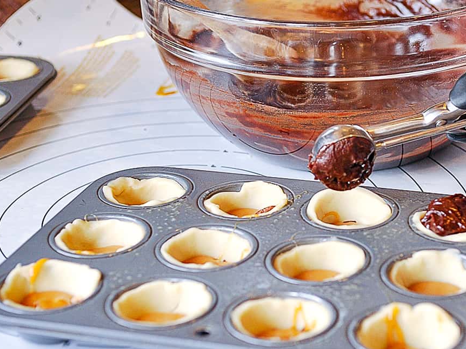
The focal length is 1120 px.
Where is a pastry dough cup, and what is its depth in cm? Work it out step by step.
Pixel: (412, 327)
Edge pixels: (347, 334), (460, 329)
Size in the image = √((460 − 347)² + (334 − 329)²) = 113 px
Real size ≈ 5.4 cm
Distance from the camera = focal length × real size ÷ size in the image = 1120 × 5.4 ÷ 113 = 53.5 cm
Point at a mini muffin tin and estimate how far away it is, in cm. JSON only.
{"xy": [264, 284], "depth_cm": 56.5}
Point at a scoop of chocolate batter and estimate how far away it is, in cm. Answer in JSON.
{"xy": [454, 215], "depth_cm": 61.5}
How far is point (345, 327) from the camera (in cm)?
52.6
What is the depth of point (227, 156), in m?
0.80
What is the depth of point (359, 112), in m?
0.68
